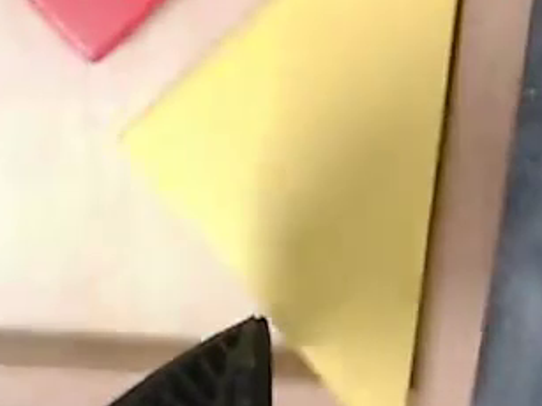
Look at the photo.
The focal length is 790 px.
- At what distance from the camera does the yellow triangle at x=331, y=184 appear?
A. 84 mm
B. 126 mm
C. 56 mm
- B
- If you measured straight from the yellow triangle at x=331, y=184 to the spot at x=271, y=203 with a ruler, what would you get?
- 10 mm.
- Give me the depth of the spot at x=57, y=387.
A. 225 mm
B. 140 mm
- B
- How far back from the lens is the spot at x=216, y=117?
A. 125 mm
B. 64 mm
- A
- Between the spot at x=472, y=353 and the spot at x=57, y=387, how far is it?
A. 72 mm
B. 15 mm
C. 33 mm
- A
